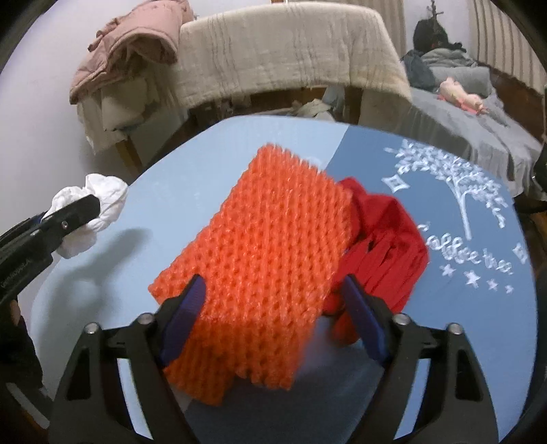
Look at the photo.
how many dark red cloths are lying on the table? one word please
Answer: one
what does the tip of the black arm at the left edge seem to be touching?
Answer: it seems to be touching a crumpled white wad.
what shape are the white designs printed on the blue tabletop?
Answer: they're shaped like snowflakes.
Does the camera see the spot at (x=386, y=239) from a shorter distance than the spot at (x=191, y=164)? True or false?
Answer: True
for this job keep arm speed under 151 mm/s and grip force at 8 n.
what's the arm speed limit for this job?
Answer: 151 mm/s
